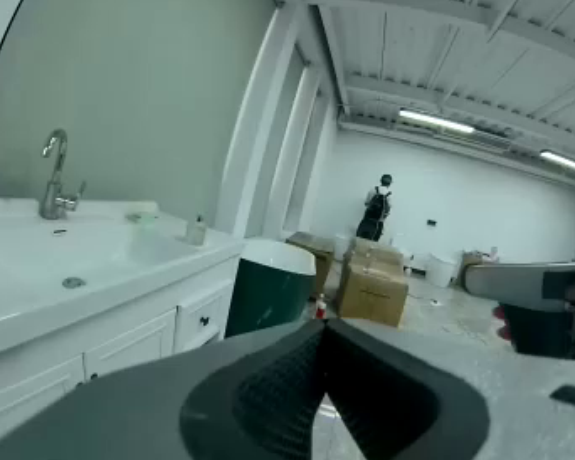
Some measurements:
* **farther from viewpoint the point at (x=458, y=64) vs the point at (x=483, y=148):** The point at (x=483, y=148).
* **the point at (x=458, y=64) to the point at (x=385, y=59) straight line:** 92 centimeters.
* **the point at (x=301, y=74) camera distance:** 274 centimeters.
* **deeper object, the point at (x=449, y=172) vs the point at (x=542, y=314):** The point at (x=449, y=172).
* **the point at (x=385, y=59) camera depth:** 265 centimeters.
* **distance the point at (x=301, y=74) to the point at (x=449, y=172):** 340 centimeters.
